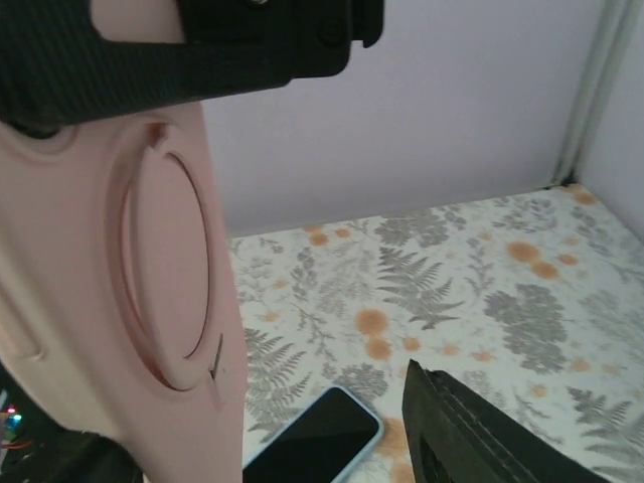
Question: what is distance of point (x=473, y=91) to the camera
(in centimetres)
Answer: 65.0

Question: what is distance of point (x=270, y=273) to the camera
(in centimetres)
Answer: 63.4

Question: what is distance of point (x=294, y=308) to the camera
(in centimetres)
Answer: 58.0

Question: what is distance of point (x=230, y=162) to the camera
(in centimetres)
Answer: 67.7

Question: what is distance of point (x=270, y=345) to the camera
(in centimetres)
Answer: 53.9

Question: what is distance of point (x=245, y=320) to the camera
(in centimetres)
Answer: 57.1

